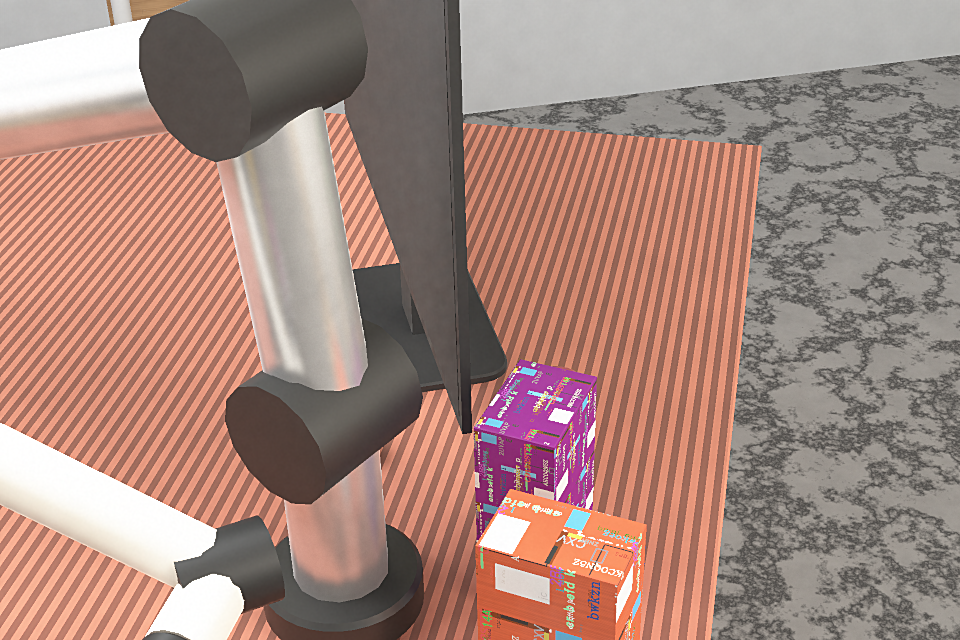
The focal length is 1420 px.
Question: Find the depth of the monitor near (421, 197). I need it in centimetres. Roughly is fine.
Answer: around 113 centimeters

Question: So how far away from us is the spot at pixel (171, 39) in this picture? I need it in centimetres. Roughly is fine.
Answer: around 82 centimeters

Question: What's the camera depth reading for the spot at pixel (251, 484)? I need it in centimetres. Roughly is fine.
Answer: around 121 centimeters

Question: What is the depth value of the spot at pixel (492, 433)? I need it in centimetres. Roughly is fine.
Answer: around 100 centimeters

Question: Taking depth into account, what's the distance between the spot at pixel (696, 158) and the monitor near (421, 197)? I need it in centimetres. Roughly is fine.
Answer: around 64 centimeters

